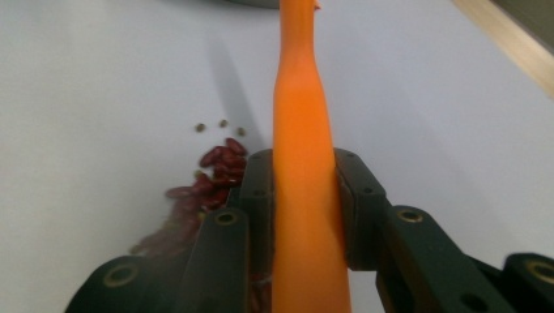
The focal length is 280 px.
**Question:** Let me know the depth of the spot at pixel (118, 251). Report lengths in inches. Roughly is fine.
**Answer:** 5

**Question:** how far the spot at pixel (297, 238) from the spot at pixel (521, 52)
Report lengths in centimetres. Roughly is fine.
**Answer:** 38

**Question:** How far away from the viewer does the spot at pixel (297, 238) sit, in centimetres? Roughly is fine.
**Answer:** 8

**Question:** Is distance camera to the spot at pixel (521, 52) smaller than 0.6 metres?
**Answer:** yes

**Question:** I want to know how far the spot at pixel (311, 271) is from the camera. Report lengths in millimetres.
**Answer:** 72

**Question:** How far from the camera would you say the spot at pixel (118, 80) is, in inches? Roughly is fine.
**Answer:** 8

